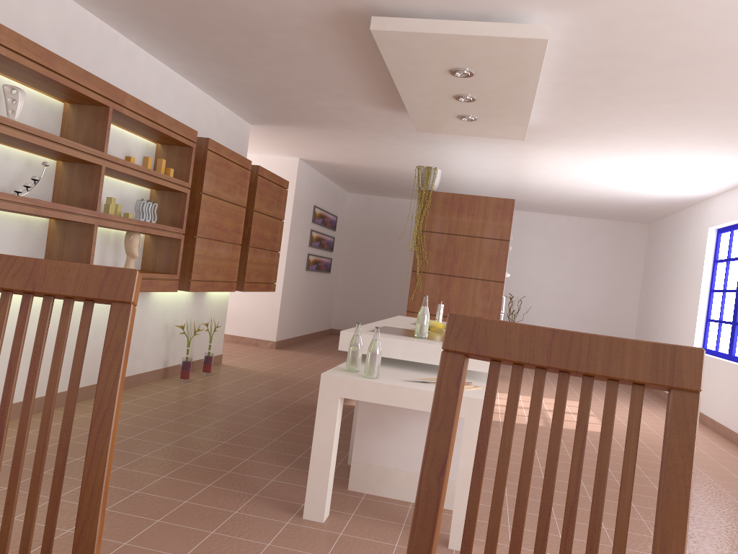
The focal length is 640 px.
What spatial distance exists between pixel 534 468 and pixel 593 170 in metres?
3.74

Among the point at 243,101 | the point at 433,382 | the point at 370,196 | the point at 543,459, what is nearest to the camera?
the point at 433,382

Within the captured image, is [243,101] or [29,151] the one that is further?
[243,101]

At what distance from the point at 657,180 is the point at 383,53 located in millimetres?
4395

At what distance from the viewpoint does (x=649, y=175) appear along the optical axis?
6625mm

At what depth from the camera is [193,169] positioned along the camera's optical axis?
195 inches

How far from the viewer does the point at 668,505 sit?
772 millimetres

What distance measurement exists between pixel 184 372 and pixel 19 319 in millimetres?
4628

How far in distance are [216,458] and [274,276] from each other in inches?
137

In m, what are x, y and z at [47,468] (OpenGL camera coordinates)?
(-1.52, -0.91, -3.03)

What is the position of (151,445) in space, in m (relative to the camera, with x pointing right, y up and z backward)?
(-1.22, -0.94, -3.59)

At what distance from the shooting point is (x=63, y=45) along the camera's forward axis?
377cm

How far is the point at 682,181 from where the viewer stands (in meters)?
6.71

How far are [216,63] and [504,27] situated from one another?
2.37m

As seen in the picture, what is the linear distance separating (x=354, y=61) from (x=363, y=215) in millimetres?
6950

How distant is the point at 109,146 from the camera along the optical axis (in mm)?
4211

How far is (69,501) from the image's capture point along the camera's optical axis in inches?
105

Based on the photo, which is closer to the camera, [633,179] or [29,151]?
[29,151]

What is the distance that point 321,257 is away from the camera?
9945 mm

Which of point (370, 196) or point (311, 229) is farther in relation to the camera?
point (370, 196)

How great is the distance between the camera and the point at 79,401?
14.2ft

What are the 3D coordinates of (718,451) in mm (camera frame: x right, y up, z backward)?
(2968, -1476, -5422)

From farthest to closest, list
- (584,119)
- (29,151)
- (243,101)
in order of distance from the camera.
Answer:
(243,101) → (584,119) → (29,151)
